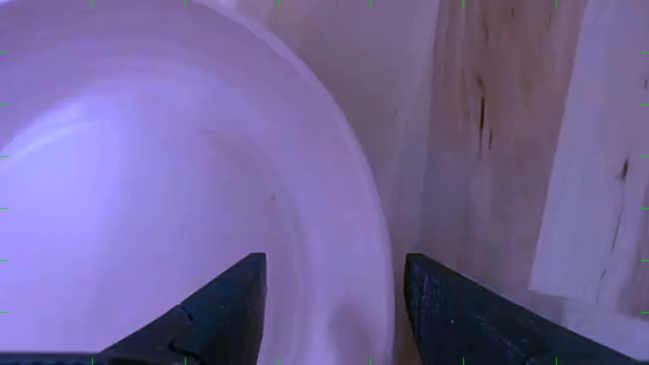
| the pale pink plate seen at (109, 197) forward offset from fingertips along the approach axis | 37 millimeters |
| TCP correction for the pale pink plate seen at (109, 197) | 76 millimeters left; 8 millimeters up |
